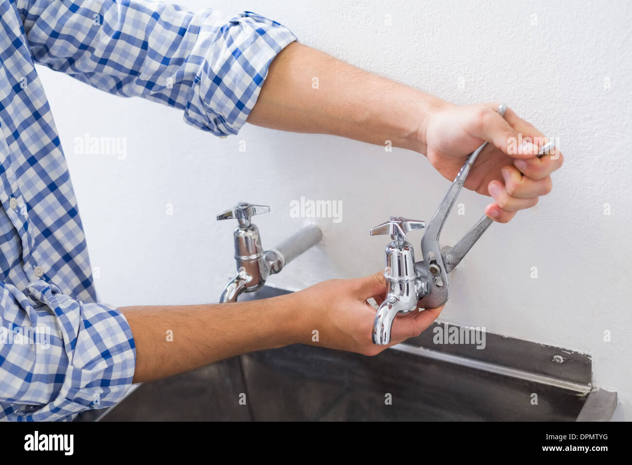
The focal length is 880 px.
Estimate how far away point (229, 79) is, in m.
1.022
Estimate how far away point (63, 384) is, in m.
0.905
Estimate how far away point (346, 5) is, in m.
1.028
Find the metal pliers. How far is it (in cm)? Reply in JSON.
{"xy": [457, 252], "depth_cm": 94.6}
